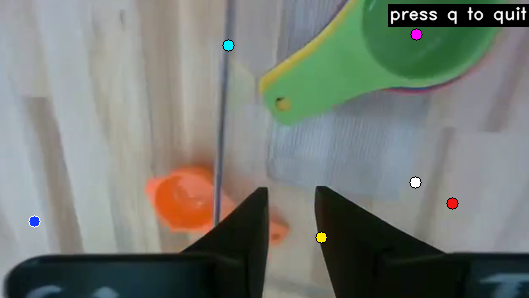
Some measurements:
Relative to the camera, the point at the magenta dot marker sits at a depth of 14 cm.
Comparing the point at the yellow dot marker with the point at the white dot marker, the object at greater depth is the point at the white dot marker.
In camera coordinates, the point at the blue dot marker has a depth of 31 cm.
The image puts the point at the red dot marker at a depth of 23 cm.
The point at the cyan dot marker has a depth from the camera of 22 cm.
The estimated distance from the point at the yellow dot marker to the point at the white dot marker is 17 cm.
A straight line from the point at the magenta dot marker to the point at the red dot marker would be 16 cm long.
